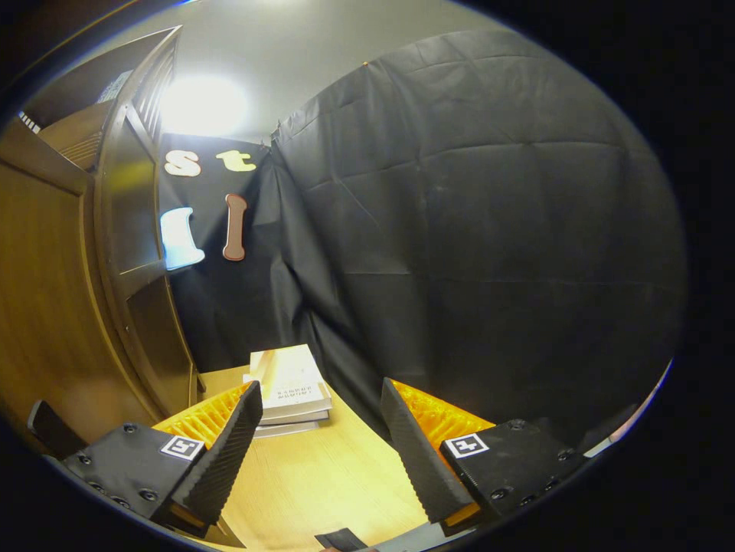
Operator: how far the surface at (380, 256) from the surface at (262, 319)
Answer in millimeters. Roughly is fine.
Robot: 578 mm
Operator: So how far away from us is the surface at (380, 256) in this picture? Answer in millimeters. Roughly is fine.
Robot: 715 mm
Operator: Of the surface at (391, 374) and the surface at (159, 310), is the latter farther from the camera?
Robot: No
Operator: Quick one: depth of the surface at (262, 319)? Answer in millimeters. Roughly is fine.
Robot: 925 mm
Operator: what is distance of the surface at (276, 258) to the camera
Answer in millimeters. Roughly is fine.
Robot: 1032 mm
